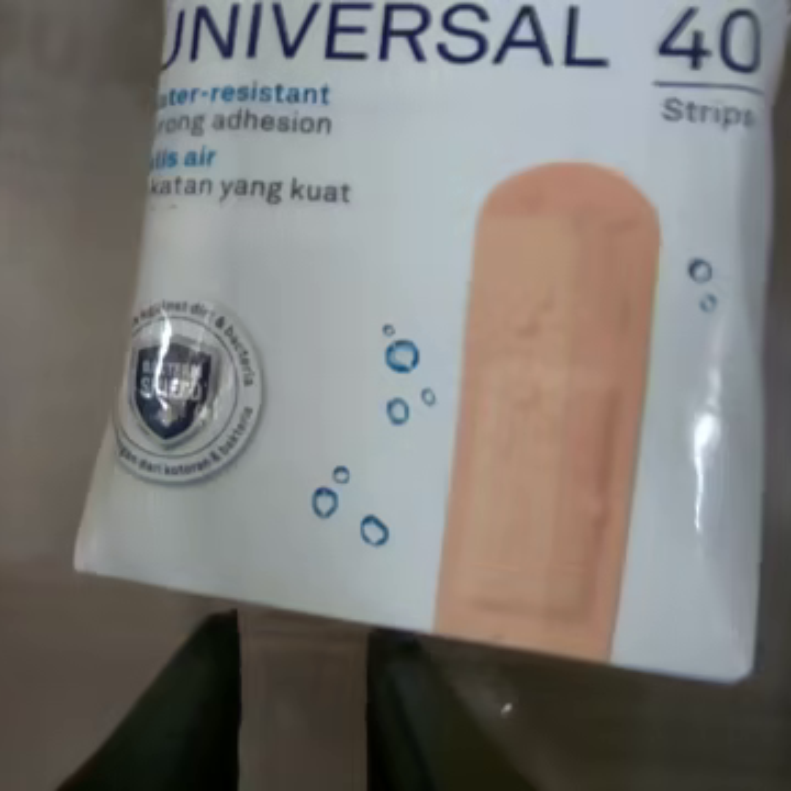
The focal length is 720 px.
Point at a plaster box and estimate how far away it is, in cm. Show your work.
Pixel: (440, 330)
Edge pixels: (137, 297), (762, 341)
Size in the image = √((762 − 137)² + (341 − 297)²) = 627 px
Real size ≈ 7.1 cm
Distance = focal length × real size ÷ size in the image = 720 × 7.1 ÷ 627 = 8.2 cm
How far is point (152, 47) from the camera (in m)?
0.137
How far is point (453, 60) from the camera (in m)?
0.078
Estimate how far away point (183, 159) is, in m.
0.087
